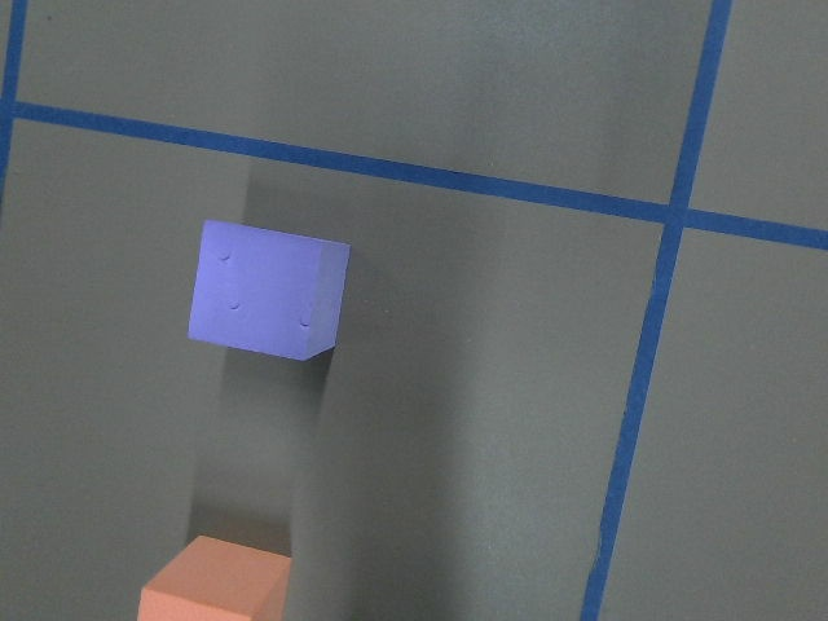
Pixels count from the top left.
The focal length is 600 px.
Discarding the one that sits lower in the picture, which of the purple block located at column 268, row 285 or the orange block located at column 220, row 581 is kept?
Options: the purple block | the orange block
the purple block
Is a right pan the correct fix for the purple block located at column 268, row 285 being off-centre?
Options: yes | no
no
